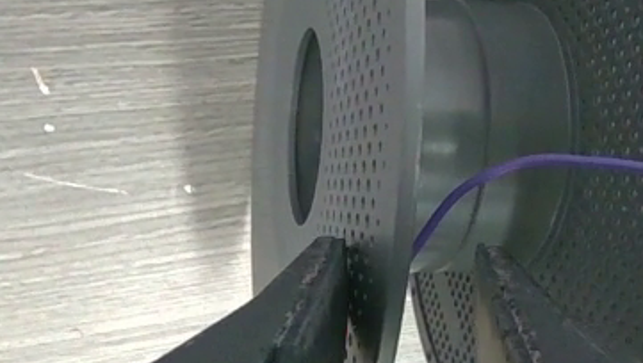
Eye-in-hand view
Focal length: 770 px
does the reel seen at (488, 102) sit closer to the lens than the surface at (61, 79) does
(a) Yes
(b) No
(a) Yes
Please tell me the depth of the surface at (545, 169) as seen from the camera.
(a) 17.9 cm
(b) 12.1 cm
(a) 17.9 cm
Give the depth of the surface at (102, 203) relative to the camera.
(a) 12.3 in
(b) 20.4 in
(a) 12.3 in
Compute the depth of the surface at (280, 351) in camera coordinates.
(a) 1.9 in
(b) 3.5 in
(b) 3.5 in
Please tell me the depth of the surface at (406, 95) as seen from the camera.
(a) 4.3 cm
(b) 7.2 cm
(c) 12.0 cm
(c) 12.0 cm
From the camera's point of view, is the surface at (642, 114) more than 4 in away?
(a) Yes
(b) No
(a) Yes
